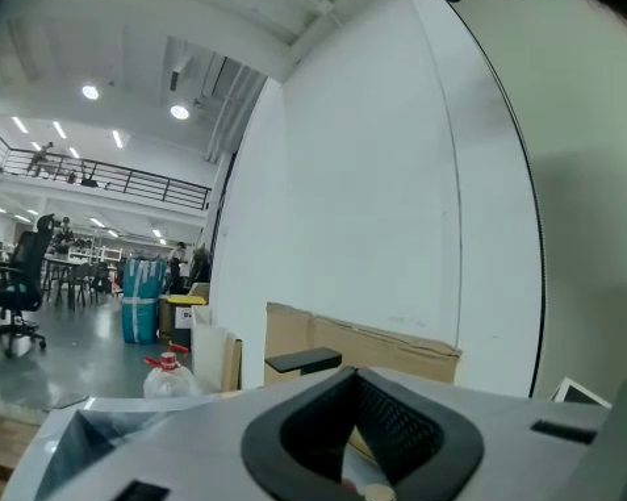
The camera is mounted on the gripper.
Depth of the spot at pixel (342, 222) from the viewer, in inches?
17.7 inches
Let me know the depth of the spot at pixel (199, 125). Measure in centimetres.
570.3 centimetres
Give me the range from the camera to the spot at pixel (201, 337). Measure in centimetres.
105.7 centimetres
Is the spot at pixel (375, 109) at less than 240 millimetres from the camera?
no
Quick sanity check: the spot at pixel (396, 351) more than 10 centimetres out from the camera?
yes
